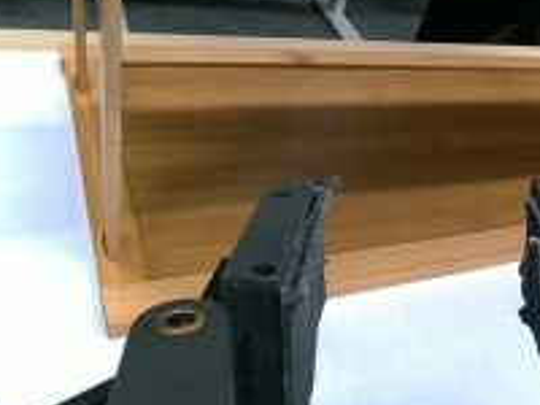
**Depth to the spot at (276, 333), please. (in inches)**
About 3.0 in.

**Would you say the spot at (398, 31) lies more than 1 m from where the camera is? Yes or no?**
Yes.

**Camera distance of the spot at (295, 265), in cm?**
About 8.2 cm.

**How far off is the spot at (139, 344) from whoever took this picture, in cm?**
About 6.9 cm.

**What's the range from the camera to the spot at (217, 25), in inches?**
About 73.9 in.

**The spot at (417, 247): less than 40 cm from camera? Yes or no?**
Yes.

